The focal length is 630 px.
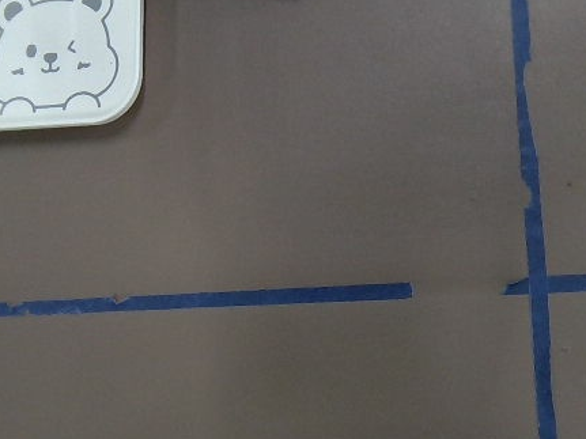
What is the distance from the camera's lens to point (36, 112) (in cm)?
44.5

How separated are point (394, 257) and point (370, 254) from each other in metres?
0.01

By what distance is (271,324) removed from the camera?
0.40m

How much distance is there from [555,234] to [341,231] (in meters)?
0.12

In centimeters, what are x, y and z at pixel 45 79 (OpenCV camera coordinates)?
(-17.3, -9.8, 44.7)

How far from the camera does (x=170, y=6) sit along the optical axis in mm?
434

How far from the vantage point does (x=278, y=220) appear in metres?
0.40

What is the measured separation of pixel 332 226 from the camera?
394 mm

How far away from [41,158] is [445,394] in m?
0.31

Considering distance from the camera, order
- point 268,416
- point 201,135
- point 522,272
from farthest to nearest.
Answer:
point 201,135 > point 268,416 > point 522,272

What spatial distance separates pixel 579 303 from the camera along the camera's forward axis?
35.7cm

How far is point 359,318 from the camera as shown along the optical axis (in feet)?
1.26

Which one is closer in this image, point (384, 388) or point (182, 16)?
point (384, 388)

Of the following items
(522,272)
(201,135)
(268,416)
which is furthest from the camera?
(201,135)

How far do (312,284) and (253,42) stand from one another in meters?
0.16

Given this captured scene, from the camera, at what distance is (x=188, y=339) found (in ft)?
1.33

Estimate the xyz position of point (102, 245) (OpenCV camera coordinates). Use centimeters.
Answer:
(-12.9, 1.8, 42.7)

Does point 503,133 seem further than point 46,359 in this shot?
No

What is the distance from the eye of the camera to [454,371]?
1.207 ft

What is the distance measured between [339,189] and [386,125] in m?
0.05

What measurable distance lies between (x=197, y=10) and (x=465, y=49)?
0.18 meters

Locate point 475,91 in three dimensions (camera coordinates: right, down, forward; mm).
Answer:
(110, -77, 383)

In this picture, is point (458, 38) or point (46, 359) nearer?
point (458, 38)
